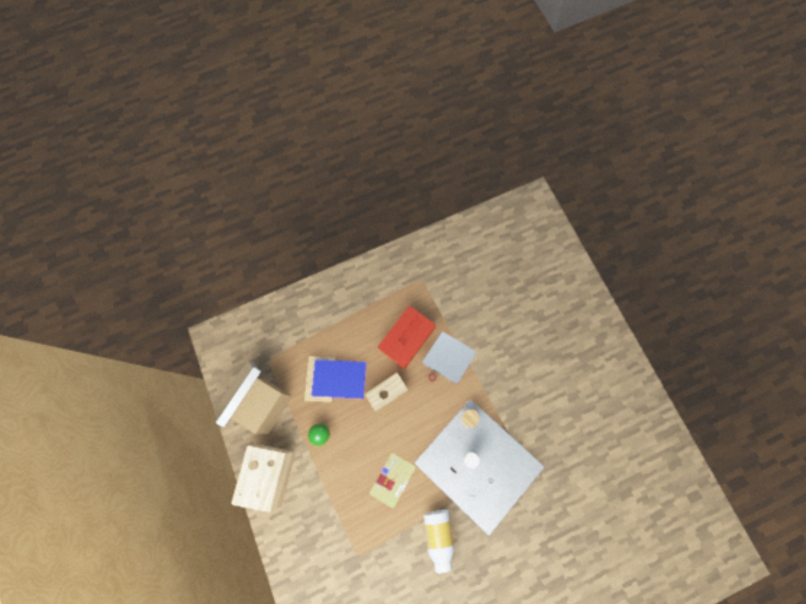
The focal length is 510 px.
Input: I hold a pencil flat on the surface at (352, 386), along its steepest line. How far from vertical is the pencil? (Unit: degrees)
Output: 82
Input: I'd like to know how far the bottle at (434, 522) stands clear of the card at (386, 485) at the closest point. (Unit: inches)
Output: 2.3
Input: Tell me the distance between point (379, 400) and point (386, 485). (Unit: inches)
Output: 6.4
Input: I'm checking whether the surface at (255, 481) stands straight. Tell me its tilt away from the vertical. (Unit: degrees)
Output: 89
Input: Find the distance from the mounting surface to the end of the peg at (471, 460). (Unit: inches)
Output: 2.4
